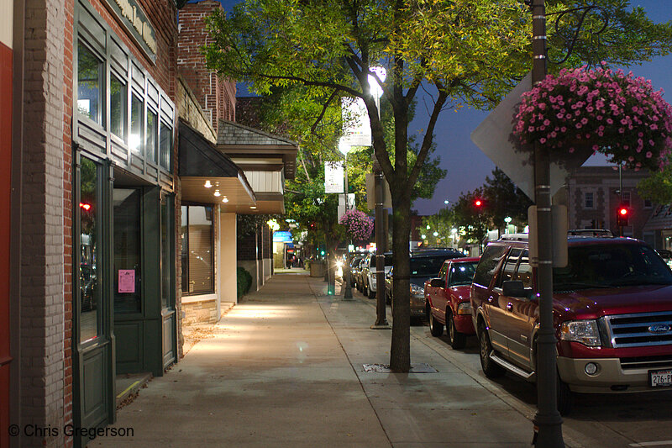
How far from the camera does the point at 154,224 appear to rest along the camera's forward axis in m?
10.3

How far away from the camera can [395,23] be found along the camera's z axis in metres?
10.7

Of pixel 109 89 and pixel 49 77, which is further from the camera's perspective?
pixel 109 89

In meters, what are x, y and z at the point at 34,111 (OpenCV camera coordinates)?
(-2.40, -0.90, 5.75)

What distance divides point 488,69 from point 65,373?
7506 millimetres

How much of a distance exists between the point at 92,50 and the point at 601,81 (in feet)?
16.1

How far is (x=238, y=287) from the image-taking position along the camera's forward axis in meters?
26.9

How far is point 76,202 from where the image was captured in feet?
21.3

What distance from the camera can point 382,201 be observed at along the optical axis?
1752cm

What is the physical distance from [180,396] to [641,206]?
61.0m

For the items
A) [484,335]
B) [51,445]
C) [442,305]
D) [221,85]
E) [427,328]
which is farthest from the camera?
[221,85]

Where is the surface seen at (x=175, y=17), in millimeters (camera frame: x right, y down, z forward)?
(-2861, -3694, 12867)

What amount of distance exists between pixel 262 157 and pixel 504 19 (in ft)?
38.1

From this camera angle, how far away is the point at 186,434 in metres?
7.19

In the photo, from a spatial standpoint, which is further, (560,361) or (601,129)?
(560,361)

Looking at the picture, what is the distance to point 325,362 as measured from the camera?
11.9 metres

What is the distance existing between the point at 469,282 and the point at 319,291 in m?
18.7

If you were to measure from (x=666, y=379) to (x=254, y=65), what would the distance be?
8.06m

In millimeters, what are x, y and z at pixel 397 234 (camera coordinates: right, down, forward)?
(964, 157, 11234)

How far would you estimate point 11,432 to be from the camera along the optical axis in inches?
217

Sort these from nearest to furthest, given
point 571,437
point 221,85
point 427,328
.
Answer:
1. point 571,437
2. point 427,328
3. point 221,85

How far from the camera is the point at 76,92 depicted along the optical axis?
6.57 metres

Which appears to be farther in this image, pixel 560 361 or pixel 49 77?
pixel 560 361
